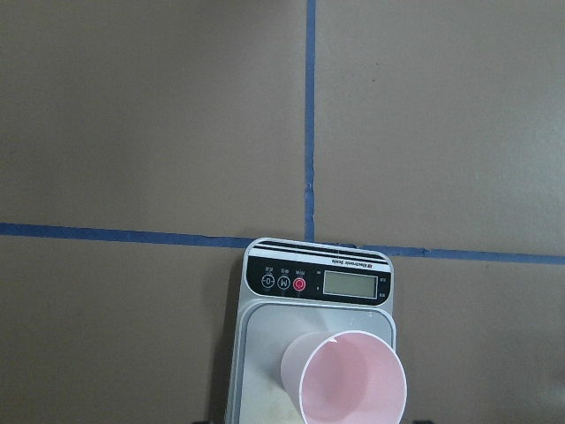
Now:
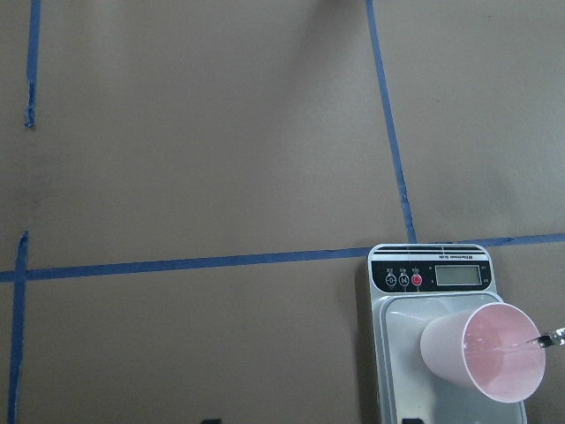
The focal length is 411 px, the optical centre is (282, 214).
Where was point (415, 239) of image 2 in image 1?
[313, 236]
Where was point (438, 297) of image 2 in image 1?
[317, 308]
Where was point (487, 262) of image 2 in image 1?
[389, 275]
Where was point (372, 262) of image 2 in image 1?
[250, 258]
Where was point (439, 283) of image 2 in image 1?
[325, 292]
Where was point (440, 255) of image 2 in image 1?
[334, 259]
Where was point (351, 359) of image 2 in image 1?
[206, 365]
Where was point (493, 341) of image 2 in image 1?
[361, 370]
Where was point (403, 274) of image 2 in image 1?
[284, 275]
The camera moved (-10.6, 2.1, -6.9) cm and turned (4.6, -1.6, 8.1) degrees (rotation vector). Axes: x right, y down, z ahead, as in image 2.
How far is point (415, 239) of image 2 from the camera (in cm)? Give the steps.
Same point in image 1: (313, 236)
Lens distortion: small
Corrected for the turn = (313, 236) rotated by (-4.6, 1.6, -8.1) degrees = (330, 264)
Parallax in x = 330 - 415 = -85 px
Pixels from centre = 330 - 282 = 48 px
Depth = (focal length × move right - pixels from centre × move ahead) / parallax = (411 × (-10.6) - 48 × (-6.9)) / (-85) = (-4356.6 - (-331.2)) / (-85) = -4025.4 / (-85) = 47.4 cm
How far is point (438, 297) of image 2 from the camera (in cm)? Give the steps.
Same point in image 1: (317, 308)
Lens distortion: small
Corrected for the turn = (317, 308) rotated by (-4.6, 1.6, -8.1) degrees = (345, 337)
Parallax in x = 345 - 438 = -93 px
Pixels from centre = 345 - 282 = 63 px
Depth = (focal length × move right - pixels from centre × move ahead) / parallax = (411 × (-10.6) - 63 × (-6.9)) / (-93) = (-4356.6 - (-434.7)) / (-93) = -3921.9 / (-93) = 42.2 cm
